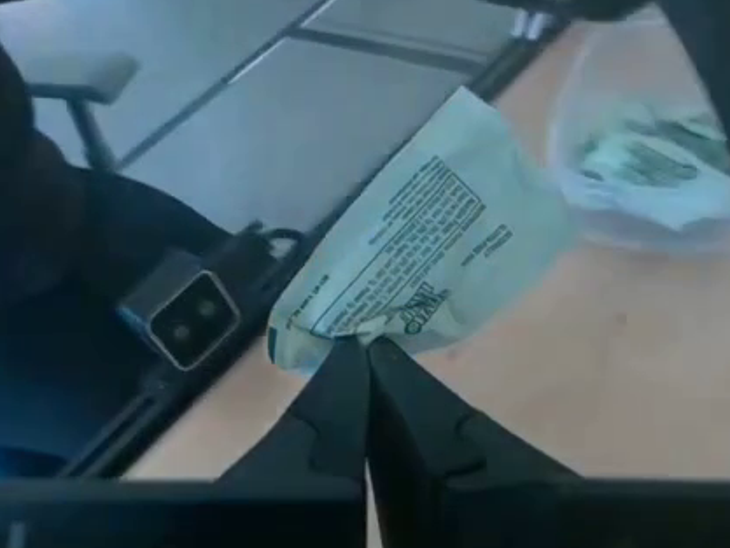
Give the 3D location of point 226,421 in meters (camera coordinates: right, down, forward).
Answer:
(-0.070, 0.074, 0.278)

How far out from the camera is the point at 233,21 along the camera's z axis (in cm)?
266.2

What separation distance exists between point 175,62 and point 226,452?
101.83 inches

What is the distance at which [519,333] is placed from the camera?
0.275 m

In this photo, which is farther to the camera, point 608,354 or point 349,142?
point 349,142

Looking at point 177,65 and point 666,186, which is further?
point 177,65

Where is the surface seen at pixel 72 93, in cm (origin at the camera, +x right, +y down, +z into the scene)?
(-42.2, -26.1, 77.8)

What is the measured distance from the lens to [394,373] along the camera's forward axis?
3.51 inches

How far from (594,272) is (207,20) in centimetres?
286.2

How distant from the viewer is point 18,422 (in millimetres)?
592

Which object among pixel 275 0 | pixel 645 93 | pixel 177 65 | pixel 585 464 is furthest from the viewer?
pixel 275 0

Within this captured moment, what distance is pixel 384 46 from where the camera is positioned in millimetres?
2313

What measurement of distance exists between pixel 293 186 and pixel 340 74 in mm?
634

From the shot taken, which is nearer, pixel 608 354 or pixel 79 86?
pixel 608 354

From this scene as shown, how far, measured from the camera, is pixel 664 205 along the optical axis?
277 mm

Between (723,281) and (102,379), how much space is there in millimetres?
569

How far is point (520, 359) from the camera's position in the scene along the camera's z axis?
266 mm

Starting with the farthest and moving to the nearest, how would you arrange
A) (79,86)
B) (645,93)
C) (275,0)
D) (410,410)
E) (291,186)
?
(275,0), (291,186), (79,86), (645,93), (410,410)

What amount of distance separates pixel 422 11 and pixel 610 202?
2442 millimetres

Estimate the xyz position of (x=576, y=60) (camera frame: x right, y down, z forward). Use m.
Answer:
(0.140, -0.143, 0.398)

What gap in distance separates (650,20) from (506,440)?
41.7 centimetres

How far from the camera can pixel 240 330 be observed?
0.990 feet

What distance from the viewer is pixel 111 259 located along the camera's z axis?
689 millimetres
